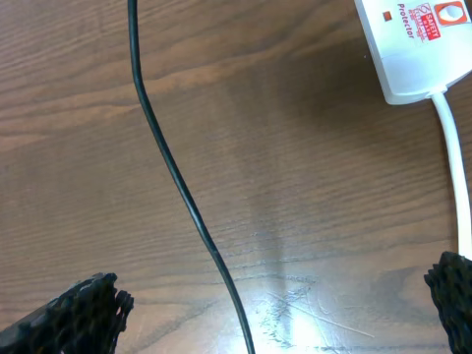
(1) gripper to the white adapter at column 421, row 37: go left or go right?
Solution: right
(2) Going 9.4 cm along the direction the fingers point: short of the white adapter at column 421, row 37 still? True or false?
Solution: True.
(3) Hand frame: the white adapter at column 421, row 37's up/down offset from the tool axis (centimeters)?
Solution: up: 6.7
